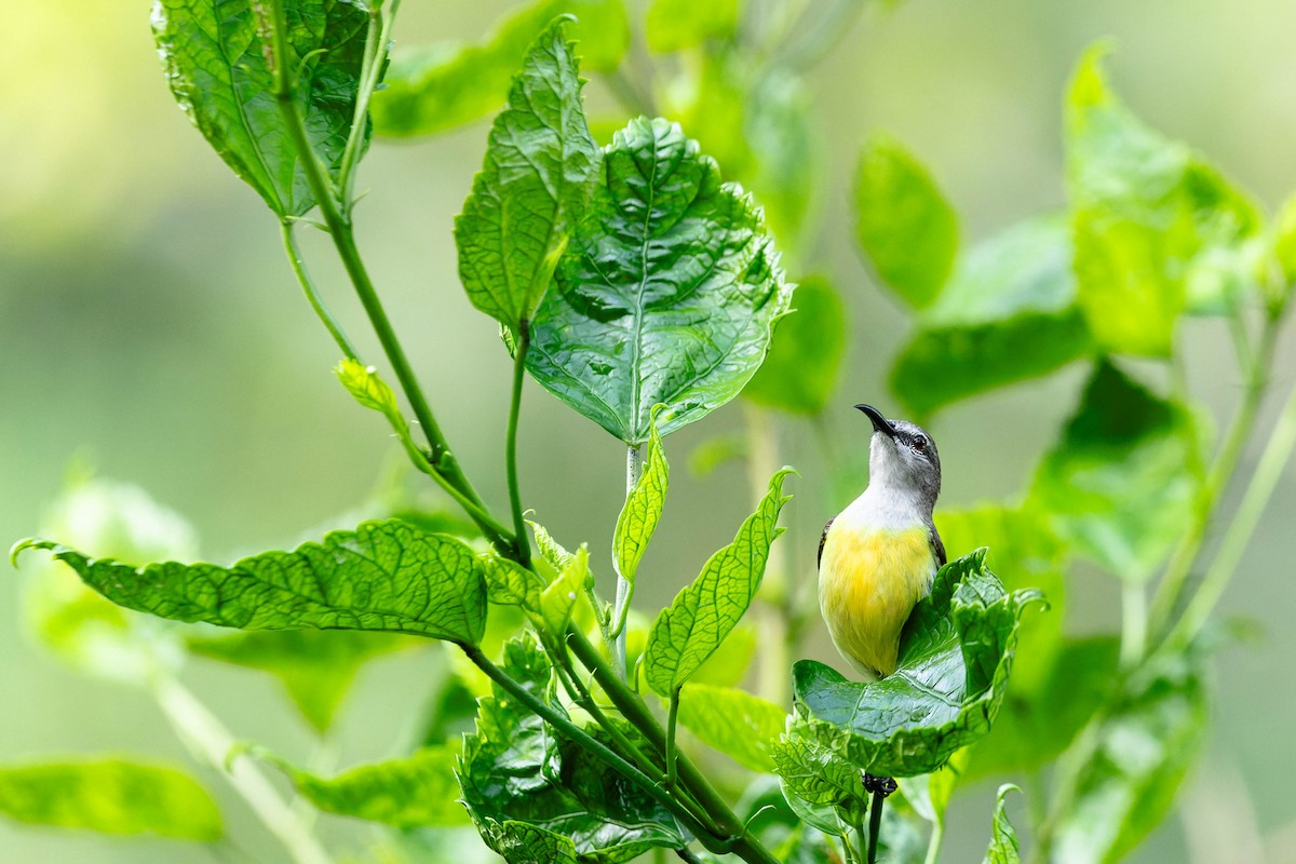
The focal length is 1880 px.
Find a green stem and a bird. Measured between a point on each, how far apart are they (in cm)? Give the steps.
Green stem: pixel (512, 443), depth ≈ 43.1 cm
Bird: pixel (882, 547), depth ≈ 52.0 cm
Offset in the image plane ≈ 10.1 cm
Depth offset = 52.0 − 43.1 = 8.9 cm
Straight-line distance = √(offset in the image plane² + depth offset²) = √(10.1² + 8.9²) = 13.5 cm
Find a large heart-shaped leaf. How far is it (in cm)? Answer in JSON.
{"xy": [659, 289], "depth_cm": 48.8}
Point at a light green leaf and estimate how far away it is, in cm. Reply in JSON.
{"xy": [310, 585], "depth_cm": 41.1}
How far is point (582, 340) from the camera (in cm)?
48.2
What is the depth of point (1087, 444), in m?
0.763
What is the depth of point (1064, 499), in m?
0.763
